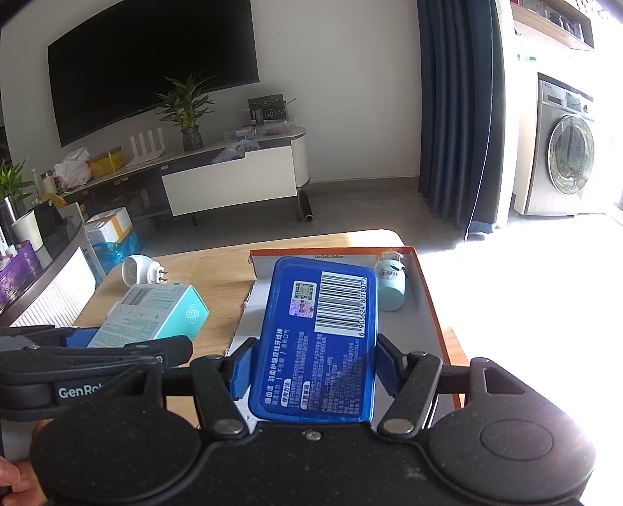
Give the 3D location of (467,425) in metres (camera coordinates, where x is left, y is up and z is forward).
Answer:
(-0.035, -0.034, 0.052)

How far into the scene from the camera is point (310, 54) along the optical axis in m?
1.18

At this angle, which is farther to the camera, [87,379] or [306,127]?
[306,127]

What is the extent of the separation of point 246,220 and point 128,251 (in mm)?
635

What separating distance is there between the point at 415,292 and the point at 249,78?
1.42m

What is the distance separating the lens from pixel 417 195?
1553 millimetres

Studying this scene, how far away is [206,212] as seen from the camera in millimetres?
1615

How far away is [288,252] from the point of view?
0.39 m

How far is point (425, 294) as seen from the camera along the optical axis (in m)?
0.30

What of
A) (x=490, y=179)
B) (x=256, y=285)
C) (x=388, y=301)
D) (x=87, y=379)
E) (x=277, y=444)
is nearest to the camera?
(x=277, y=444)

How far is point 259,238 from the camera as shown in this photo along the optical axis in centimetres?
131.4

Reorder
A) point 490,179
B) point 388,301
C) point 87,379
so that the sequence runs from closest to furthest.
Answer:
point 87,379, point 388,301, point 490,179

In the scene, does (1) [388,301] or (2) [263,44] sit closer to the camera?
(1) [388,301]

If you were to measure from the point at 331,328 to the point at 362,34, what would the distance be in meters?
1.62

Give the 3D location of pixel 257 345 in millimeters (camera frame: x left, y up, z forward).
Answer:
(23, -29, 116)

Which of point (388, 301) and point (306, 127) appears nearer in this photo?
point (388, 301)

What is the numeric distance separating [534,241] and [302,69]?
144.3 centimetres

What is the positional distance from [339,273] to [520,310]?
3.176ft

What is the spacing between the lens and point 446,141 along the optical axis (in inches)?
43.98

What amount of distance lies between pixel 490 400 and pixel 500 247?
129.7cm

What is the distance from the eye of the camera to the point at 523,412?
5.2 centimetres

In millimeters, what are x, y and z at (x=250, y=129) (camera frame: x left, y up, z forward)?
(291, 674, 1217)

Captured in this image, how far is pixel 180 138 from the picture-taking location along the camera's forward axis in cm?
135.8
